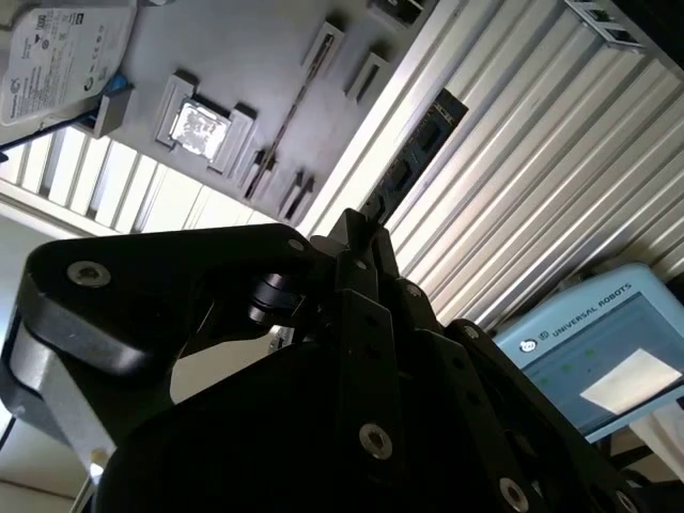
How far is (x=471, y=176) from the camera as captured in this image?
1.162 feet

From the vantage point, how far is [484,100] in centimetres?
32.2

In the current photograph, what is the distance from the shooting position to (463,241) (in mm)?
387

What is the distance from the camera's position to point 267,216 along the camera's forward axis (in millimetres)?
369

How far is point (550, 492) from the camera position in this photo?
84mm

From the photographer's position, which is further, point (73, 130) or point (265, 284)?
point (73, 130)

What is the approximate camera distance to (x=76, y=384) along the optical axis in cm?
6.4

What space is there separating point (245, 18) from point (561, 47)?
0.740ft

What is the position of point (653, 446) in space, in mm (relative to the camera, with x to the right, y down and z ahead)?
(778, 474, 1042)

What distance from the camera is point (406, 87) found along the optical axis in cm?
31.7

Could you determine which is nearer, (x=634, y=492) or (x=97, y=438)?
(x=97, y=438)

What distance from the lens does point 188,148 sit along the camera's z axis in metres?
0.323

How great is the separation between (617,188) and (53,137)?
471 mm

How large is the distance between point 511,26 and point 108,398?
33.3cm

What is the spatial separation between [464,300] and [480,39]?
0.776 ft

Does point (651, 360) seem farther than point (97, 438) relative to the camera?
Yes

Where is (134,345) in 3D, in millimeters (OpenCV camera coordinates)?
(-32, 14, 65)
